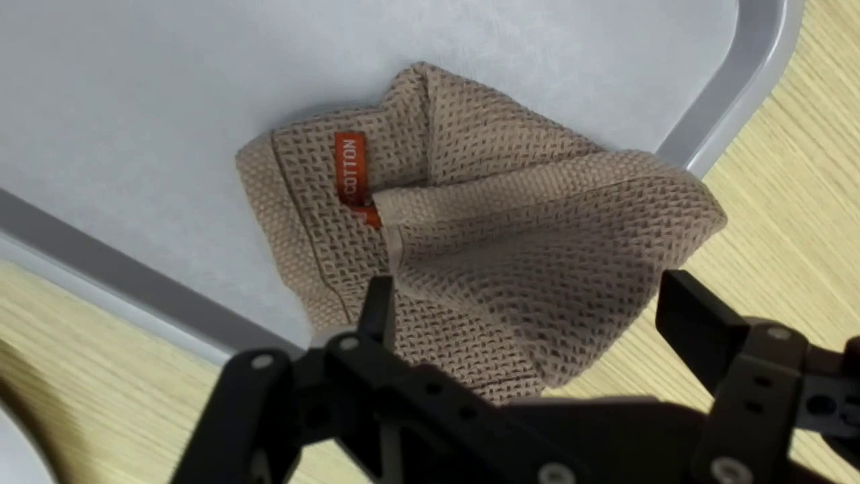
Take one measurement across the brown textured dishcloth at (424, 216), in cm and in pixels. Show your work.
Actual size ≈ 16.3 cm
Endpoints: (248, 144), (643, 307)
Size in pixels = sqrt((643 - 248)^2 + (307 - 144)^2) = 427 px
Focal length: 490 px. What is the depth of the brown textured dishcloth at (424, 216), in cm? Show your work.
Distance = focal length * actual size / size in pixels = 490 * 16.3 / 427 = 18.7 cm
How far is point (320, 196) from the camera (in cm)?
20.6
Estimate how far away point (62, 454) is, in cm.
25.8
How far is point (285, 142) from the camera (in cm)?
19.8
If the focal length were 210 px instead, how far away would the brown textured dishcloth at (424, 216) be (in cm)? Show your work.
Distance = focal length * actual size / size in pixels = 210 * 16.3 / 427 = 8.0 cm
